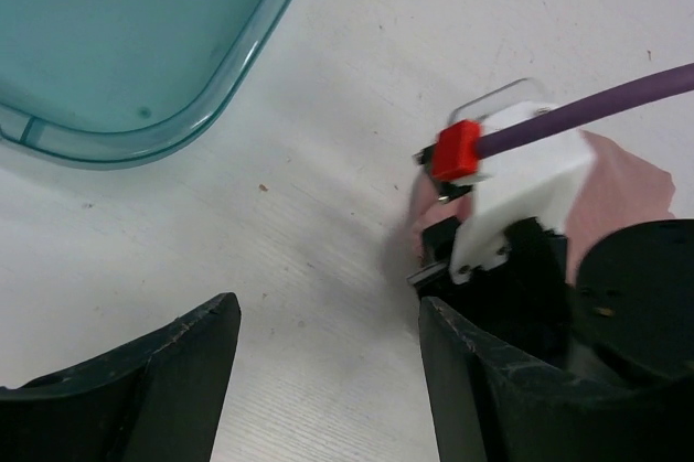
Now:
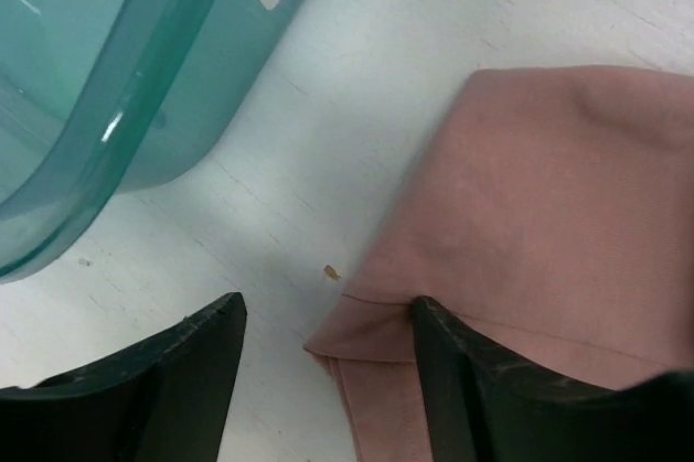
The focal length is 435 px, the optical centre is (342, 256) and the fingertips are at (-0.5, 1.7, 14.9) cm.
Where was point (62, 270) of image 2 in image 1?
[64, 212]
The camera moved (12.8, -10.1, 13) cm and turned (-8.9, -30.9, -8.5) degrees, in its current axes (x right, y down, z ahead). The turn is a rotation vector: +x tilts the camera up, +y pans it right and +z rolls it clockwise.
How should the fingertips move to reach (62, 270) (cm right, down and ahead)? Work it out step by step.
In image 1: (64, 212)
Lens distortion: small
Without the rotation = (64, 212) rotated by (8.9, 30.9, 8.5) degrees = (338, 134)
Shift in x = 338 - 62 = 276 px
Pixels from centre = 338 - 342 = -4 px
Depth = (focal length * move right - pixels from centre * move ahead) / shift = (435 * 12.8 - (-4) * 13) / 276 = (5568 - (-52)) / 276 = 5620 / 276 = 20.4 cm
Right of the camera: about -13.3 cm
Down from the camera: about 0.7 cm
From the fingertips = (right, down, depth) - fingertips = (-13.3, 0.7, 20.4) - (-0.5, 1.7, 14.9) = (-12.8, -1.0, 5.5) cm
Between the fingers? no
